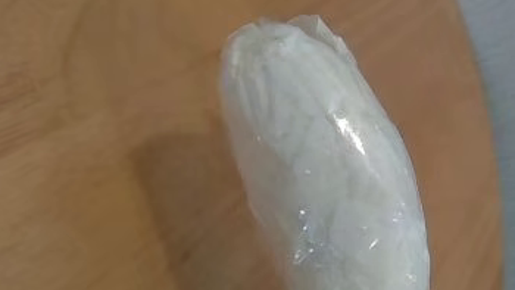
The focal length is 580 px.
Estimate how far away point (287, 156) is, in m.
0.133
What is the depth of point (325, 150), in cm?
13.3
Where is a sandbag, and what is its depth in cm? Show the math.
Pixel: (330, 225)
Edge pixels: (273, 251), (422, 203)
Size in pixels = sqrt((422 - 273)^2 + (251 - 203)^2) = 157 px
True size: about 3.8 cm
Depth = focal length * true size / size in pixels = 580 * 3.8 / 157 = 14.0 cm
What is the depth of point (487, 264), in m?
0.359
